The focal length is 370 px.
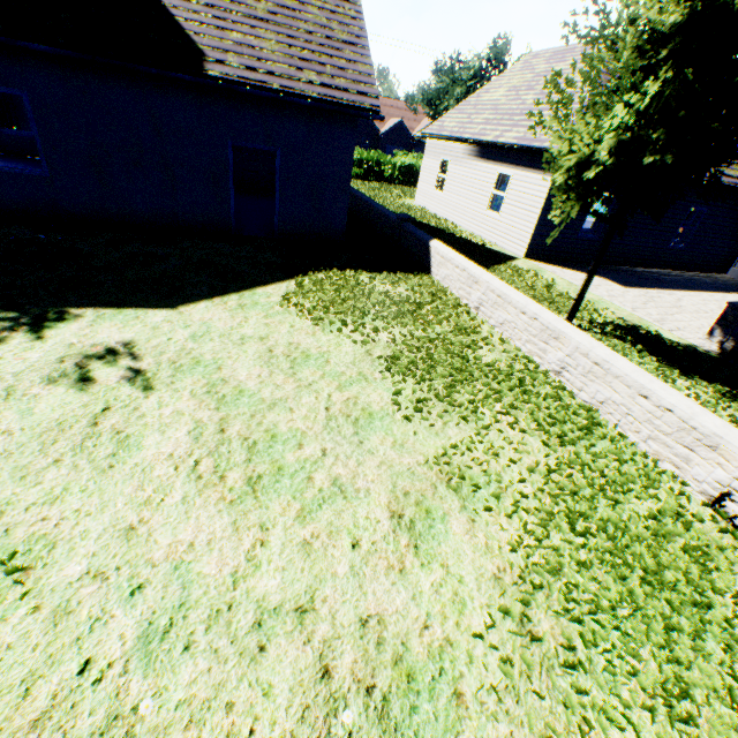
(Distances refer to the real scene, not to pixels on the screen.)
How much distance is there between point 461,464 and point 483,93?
21.7 m

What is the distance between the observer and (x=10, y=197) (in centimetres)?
845

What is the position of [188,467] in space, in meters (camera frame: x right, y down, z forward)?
(-1.71, 0.94, 3.50)

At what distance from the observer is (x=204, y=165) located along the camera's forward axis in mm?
9195

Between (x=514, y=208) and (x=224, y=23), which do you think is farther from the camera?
(x=514, y=208)

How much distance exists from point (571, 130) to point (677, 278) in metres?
12.1

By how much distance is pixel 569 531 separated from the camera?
350cm

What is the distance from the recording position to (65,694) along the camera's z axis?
2.08 metres

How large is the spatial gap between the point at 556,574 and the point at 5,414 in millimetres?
5410

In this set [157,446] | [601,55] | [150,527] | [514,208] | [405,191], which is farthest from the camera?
[405,191]

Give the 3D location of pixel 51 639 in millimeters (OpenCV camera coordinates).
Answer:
(-1959, 1667, 2275)

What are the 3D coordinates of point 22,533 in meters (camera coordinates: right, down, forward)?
(-2.60, 1.23, 2.77)

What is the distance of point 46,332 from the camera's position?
498cm

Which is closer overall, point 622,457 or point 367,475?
point 367,475

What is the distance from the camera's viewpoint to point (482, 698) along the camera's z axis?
2365 millimetres

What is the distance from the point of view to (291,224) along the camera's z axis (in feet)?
34.6

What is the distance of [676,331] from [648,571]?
330 inches

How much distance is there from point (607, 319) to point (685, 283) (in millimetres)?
8667

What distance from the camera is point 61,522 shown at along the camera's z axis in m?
2.88

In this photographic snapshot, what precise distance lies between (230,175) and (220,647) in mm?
10125

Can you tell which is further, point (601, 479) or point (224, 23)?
point (224, 23)

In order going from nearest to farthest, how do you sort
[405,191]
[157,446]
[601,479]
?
[157,446] < [601,479] < [405,191]

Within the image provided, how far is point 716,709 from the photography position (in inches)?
99.0
